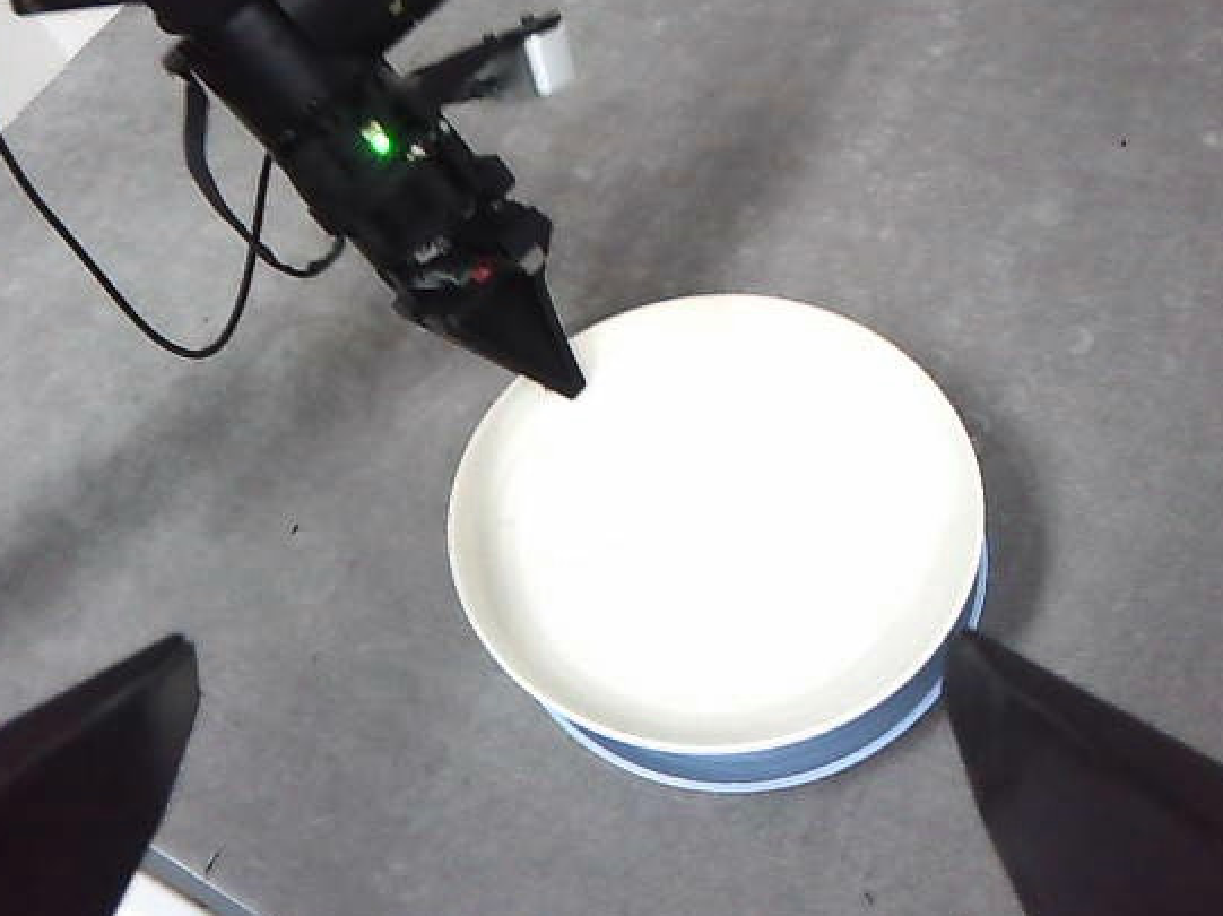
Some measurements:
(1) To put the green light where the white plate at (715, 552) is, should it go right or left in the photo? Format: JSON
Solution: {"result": "right"}
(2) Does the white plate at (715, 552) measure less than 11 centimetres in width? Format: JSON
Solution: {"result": false}
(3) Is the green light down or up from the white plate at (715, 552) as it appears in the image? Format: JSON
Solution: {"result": "up"}
